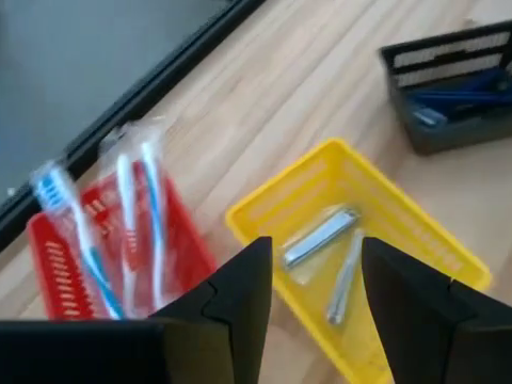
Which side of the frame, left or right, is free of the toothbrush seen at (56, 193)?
right
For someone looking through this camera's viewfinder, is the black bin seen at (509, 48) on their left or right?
right
